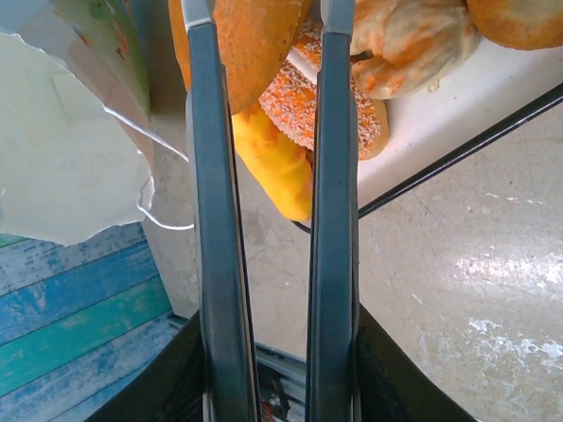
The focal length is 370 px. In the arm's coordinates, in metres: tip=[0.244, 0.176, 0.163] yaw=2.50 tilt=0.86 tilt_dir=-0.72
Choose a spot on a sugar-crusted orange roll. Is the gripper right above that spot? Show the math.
Sugar-crusted orange roll: at (288, 100)
Going straight down, the gripper lands at: (519, 170)
Error right in the image: about -0.105 m
Error up in the image: about 0.029 m
Image right, in the arm's axes = (cos(yaw), sin(yaw)) = (cos(2.50), sin(2.50)) = (-0.801, 0.598)
Image up, in the arm's axes = (-sin(yaw), cos(yaw)) = (-0.598, -0.801)
Move = error right * image right + error up * image up = -0.105 * (-0.801, 0.598) + 0.029 * (-0.598, -0.801) = (0.067, -0.086) m
Goal = tip + move = (0.244, 0.176) + (0.067, -0.086) = (0.311, 0.090) m
Length of the move = sqrt(0.067^2 + (-0.086)^2) = 0.109 m
Lined up (within 0.02 m)? 0.109 >= 0.02, so no
